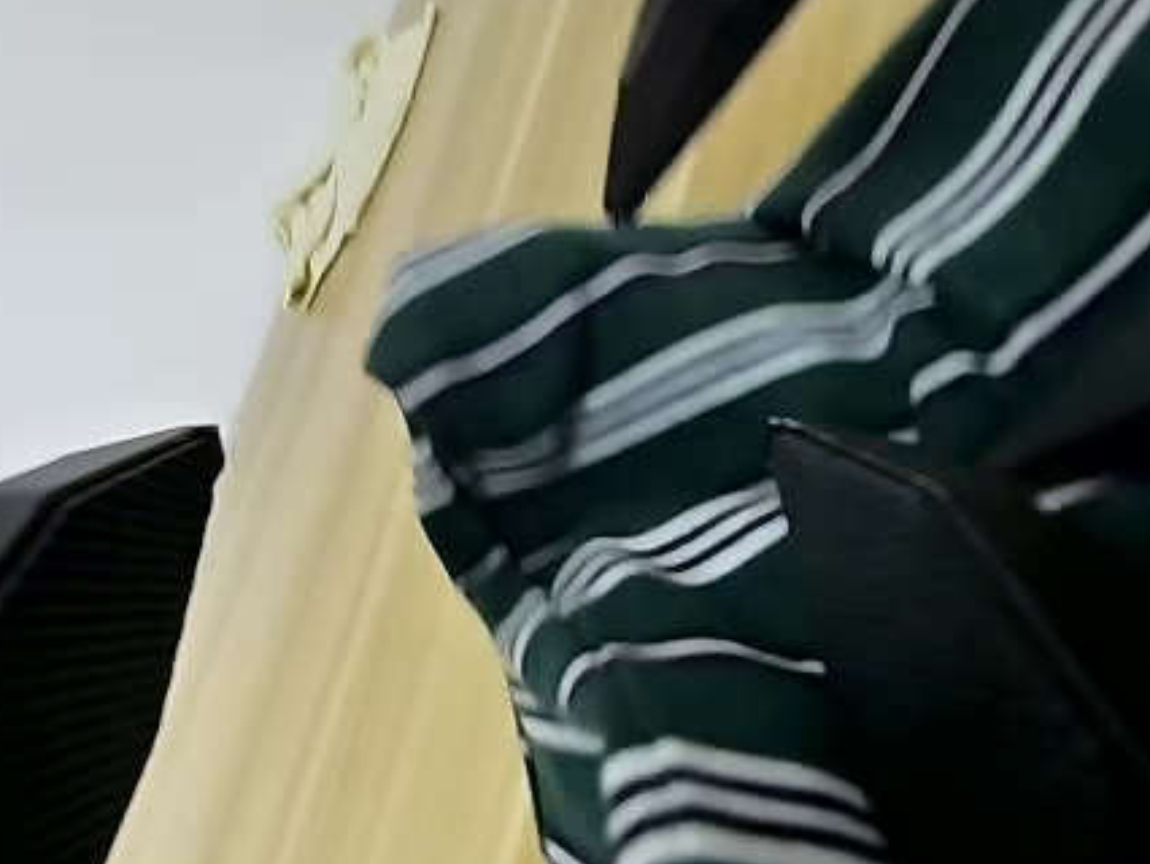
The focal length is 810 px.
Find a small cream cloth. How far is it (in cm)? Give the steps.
Pixel: (314, 220)
Endpoints: (286, 279), (408, 26)
Size in pixels = √((408 − 286)² + (279 − 26)²) = 281 px
Real size ≈ 19.9 cm
Depth = focal length × real size / size in pixels = 810 × 19.9 / 281 = 57.4 cm
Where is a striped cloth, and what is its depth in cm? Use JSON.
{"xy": [1108, 90], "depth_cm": 11.9}
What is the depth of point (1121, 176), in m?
0.12
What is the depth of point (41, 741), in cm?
6.3
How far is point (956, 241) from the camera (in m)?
0.13
